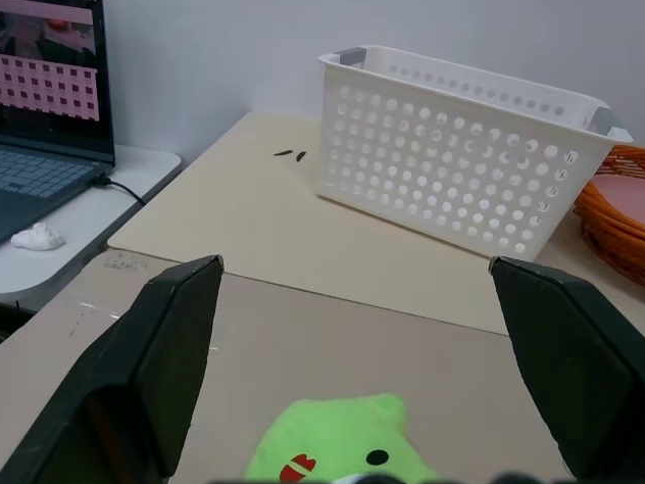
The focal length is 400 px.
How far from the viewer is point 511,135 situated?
0.320 meters

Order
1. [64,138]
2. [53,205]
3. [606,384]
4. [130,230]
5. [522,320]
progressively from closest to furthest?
[606,384] < [522,320] < [130,230] < [53,205] < [64,138]

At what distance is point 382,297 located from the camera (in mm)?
314

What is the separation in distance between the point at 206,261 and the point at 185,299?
0.060ft

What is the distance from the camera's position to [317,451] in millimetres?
184

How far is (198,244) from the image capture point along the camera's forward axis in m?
0.335

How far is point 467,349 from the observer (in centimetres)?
28.2

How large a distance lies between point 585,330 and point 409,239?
32.6cm

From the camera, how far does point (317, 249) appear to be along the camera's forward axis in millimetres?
356

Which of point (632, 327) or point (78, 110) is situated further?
point (78, 110)

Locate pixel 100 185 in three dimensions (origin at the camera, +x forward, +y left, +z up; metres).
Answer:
(0.536, 0.298, 0.076)

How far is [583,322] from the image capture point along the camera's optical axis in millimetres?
67

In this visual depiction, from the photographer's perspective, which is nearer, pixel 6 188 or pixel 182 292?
pixel 182 292

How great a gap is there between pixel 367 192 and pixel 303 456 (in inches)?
10.58

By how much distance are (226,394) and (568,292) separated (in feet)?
0.642

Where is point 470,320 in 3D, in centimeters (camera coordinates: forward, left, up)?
(30.8, -11.4, -6.0)

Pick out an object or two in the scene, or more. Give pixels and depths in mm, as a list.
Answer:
- toy (343, 447): 183 mm

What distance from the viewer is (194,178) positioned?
428 mm
